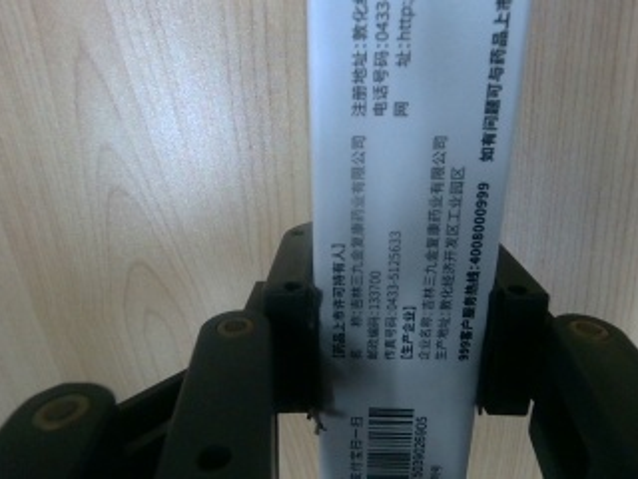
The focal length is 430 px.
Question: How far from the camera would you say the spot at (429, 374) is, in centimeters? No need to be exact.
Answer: Around 8 cm.

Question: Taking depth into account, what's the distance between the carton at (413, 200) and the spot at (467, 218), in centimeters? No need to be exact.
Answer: The distance is about 1 cm.

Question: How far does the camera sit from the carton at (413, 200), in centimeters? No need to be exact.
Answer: 7 cm or so.

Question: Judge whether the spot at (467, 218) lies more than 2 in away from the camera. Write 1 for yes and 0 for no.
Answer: 1

